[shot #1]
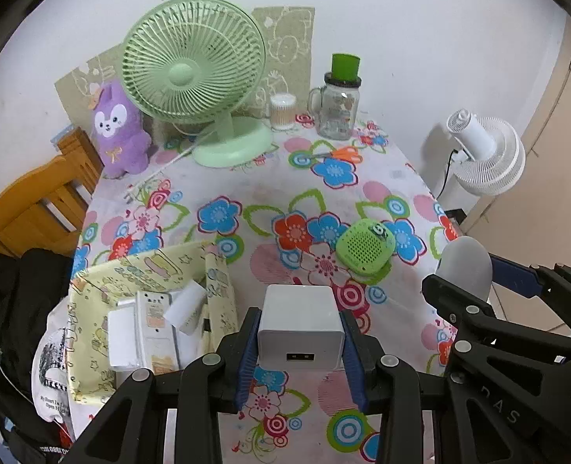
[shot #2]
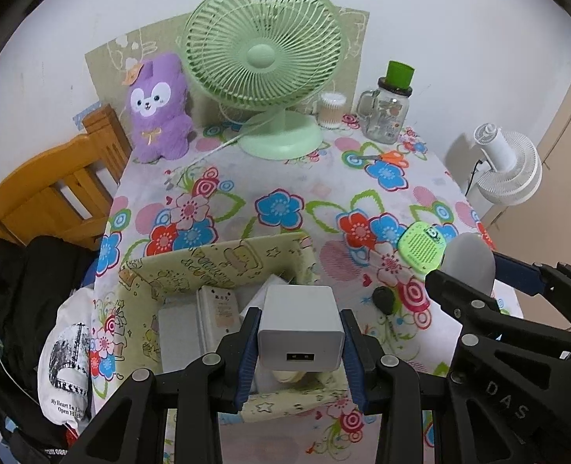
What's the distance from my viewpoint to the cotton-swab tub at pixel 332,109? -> Approximately 46.4cm.
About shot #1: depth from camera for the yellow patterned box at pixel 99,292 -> Somewhere near 24.2cm.
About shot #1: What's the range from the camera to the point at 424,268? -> 31.3cm from the camera.
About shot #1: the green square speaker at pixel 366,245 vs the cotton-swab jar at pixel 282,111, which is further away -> The cotton-swab jar is deeper.
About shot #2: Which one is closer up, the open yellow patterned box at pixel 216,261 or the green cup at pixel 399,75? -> It looks like the open yellow patterned box is nearer.
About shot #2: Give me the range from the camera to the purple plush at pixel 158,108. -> Estimated at 36.3cm.
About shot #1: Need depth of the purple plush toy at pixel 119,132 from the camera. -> Depth: 37.5cm.
